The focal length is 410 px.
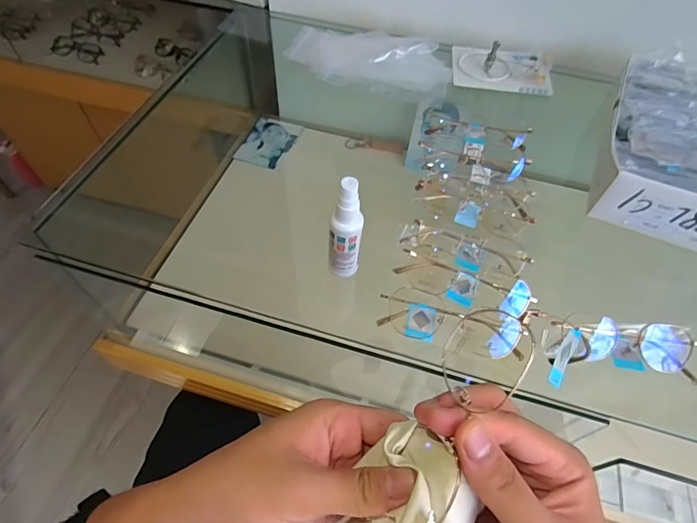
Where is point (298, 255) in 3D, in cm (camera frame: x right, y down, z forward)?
(-9.0, -1.1, 74.5)

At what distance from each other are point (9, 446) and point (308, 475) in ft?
4.312

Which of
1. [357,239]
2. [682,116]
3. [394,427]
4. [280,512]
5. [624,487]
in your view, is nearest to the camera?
[280,512]

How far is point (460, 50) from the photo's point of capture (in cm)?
65.4

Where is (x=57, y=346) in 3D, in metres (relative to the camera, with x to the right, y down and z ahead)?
(-0.880, 0.258, 1.254)

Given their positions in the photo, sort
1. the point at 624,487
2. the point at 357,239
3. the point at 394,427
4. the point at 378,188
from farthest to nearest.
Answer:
1. the point at 624,487
2. the point at 378,188
3. the point at 357,239
4. the point at 394,427

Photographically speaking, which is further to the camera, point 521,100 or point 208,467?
point 521,100

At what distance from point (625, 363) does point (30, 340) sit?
59.99 inches

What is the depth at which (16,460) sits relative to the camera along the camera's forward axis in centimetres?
109.6

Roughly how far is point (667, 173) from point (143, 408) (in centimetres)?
128.8

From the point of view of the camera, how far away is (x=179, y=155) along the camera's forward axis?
78.0cm

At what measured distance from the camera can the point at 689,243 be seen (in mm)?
445

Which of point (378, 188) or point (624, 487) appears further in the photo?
point (624, 487)

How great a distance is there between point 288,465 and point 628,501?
135.3 cm

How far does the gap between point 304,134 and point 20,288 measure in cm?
114.8

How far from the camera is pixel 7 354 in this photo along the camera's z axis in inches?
48.68

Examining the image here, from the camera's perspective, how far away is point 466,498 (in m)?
0.206

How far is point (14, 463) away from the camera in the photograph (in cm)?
109.4

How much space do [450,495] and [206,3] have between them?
2.896 ft

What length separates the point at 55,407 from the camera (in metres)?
1.164

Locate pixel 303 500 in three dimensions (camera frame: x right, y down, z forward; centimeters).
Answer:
(-2.2, 11.8, 20.5)

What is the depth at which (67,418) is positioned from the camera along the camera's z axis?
1.161 m

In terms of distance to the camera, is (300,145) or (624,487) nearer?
(300,145)
